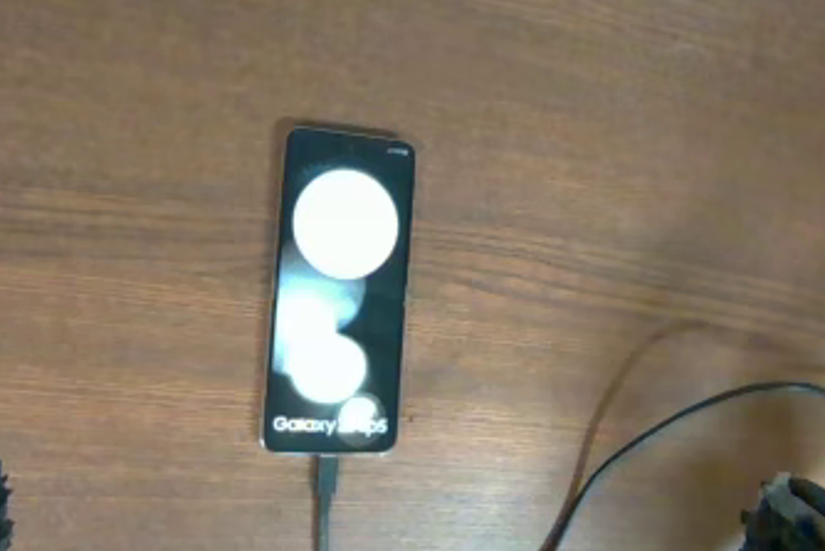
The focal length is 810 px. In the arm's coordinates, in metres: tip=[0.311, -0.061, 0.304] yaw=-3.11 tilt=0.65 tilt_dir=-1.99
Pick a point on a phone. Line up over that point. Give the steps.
Phone: at (347, 206)
Where the gripper would land: (190, 370)
Error right in the image ≈ 0.075 m
Error up in the image ≈ 0.085 m
Image right, in the arm's axes = (cos(yaw), sin(yaw)) = (cos(-3.11), sin(-3.11)) = (-1.000, -0.032)
Image up, in the arm's axes = (-sin(yaw), cos(yaw)) = (0.032, -1.000)
Move = error right × image right + error up × image up = 0.075 × (-1.000, -0.032) + 0.085 × (0.032, -1.000) = (-0.072, -0.087) m
New position = tip + move = (0.311, -0.061) + (-0.072, -0.087) = (0.239, -0.148) m
Length of the move = √((-0.072)² + (-0.087)²) = 0.113 m
Lined up before moving (within 0.02 m)? 0.113 ≥ 0.02, so no
